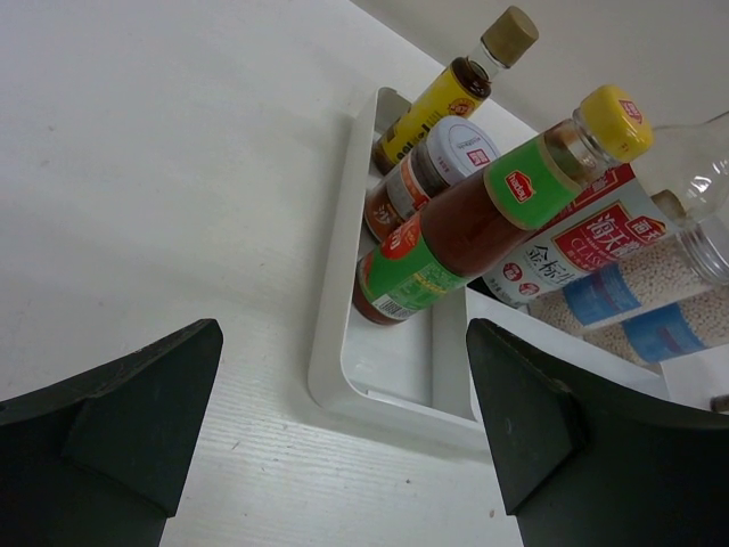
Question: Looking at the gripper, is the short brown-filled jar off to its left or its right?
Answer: Right

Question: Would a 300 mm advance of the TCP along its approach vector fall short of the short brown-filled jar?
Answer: No

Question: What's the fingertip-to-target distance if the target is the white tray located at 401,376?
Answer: 166 mm

